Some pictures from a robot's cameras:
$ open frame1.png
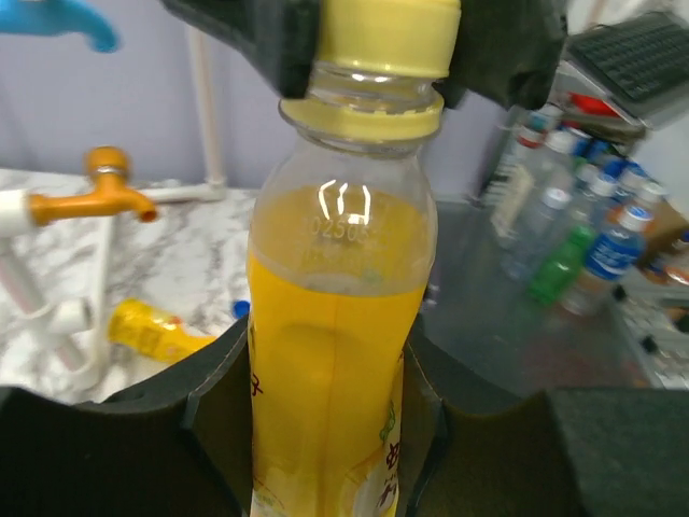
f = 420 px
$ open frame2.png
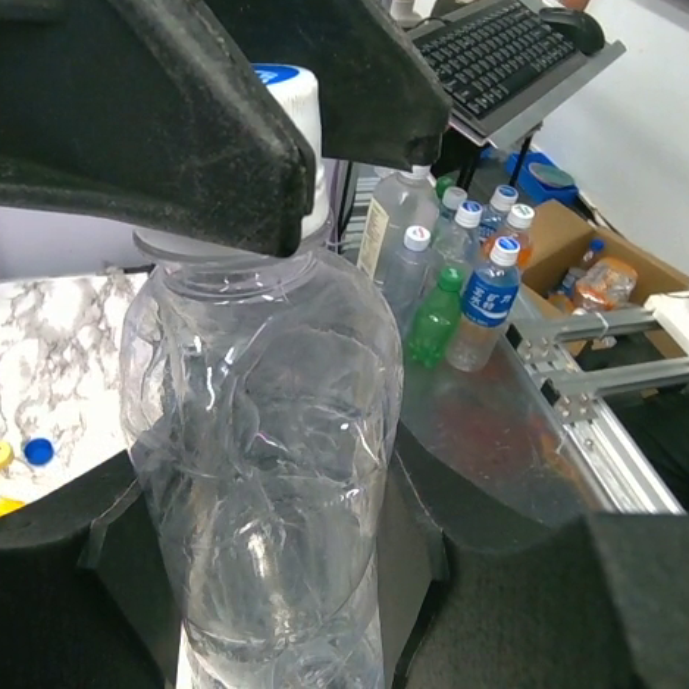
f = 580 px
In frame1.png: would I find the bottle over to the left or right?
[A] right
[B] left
[A]
